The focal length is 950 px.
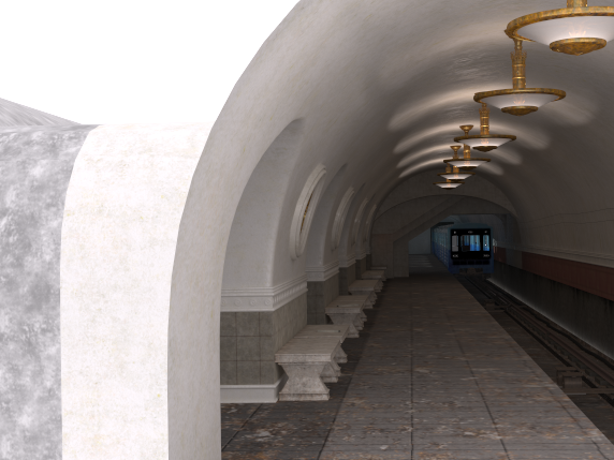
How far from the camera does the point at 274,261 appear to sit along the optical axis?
404 inches

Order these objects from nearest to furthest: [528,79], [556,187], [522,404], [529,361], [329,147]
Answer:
[522,404]
[329,147]
[529,361]
[528,79]
[556,187]

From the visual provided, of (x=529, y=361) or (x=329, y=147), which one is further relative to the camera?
(x=529, y=361)

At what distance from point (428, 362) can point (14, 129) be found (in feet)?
21.6

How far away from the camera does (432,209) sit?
3599cm

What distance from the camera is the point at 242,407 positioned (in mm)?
9910

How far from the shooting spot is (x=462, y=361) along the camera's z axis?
12899 mm

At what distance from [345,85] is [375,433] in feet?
11.0

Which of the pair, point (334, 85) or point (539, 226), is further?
point (539, 226)

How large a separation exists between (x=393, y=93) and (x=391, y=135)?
15.0 feet

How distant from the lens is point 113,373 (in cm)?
761

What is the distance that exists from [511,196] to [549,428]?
81.4 ft

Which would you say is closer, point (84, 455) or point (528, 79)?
point (84, 455)

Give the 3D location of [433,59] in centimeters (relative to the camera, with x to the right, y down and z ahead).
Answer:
(149, -202, 1119)

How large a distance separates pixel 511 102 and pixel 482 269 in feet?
120

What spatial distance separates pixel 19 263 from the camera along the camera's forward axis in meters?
7.71

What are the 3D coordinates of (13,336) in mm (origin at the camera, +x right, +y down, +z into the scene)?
(-2328, 844, 7698)

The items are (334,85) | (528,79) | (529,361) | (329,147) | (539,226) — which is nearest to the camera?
(334,85)

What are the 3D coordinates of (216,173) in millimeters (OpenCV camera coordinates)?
(-609, -384, 6452)

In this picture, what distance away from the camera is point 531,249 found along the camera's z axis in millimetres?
31818

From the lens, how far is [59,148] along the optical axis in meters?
8.22

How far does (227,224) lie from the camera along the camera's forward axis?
7.35 meters

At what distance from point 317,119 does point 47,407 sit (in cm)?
376
